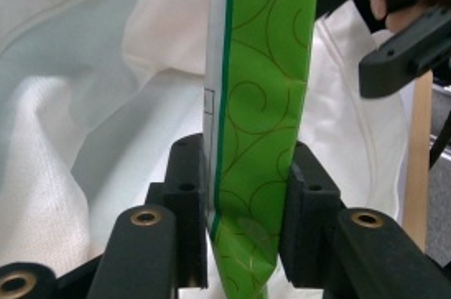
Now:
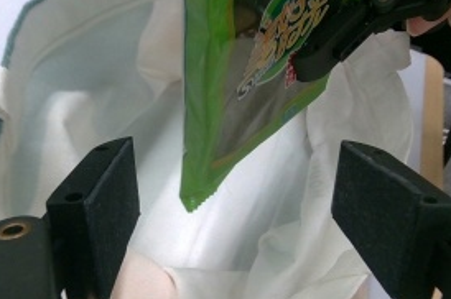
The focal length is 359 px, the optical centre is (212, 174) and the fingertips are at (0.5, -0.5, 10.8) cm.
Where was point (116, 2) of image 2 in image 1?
out of view
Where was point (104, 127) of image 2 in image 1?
[83, 117]
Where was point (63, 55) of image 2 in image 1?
[39, 36]
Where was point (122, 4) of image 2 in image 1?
out of view
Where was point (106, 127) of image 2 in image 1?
[85, 117]
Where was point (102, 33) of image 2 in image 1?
[85, 15]
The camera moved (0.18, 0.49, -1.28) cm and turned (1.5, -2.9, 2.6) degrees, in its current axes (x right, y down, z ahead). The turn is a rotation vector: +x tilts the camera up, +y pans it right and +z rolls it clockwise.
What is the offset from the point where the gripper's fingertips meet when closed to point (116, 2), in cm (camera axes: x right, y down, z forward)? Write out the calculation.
In image 1: out of view, so can't triangulate
Estimated depth ≈ 20.7 cm
Right of the camera = (x - centre x) × depth / focal length = (116 - 212) × 20.7 / 359 = -5.5 cm
Down from the camera = (y - centre y) × depth / focal length = (2 - 174) × 20.7 / 359 = -9.9 cm
Offset = (right, down, depth) - fingertips = (-5.5, -9.9, 20.7) - (0.5, -0.5, 10.8) = (-6.0, -9.4, 9.9) cm
Would the fingertips close on that exact spot? no
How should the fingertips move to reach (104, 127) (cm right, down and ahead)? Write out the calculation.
In image 1: (83, 117)
Lens distortion: small
With the camera's turn undone = (83, 117) rotated by (-1.5, 2.9, -2.6) degrees = (101, 133)
Parallax in y = 133 - 127 = 6 px, too small to triangulate
Estimated depth ≈ 24.1 cm
Right of the camera = (x - centre x) × depth / focal length = (104 - 212) × 24.1 / 359 = -7.3 cm
Down from the camera = (y - centre y) × depth / focal length = (127 - 174) × 24.1 / 359 = -3.2 cm
Offset = (right, down, depth) - fingertips = (-7.3, -3.2, 24.1) - (0.5, -0.5, 10.8) = (-7.8, -2.7, 13.3) cm
Would the fingertips close on that exact spot? no
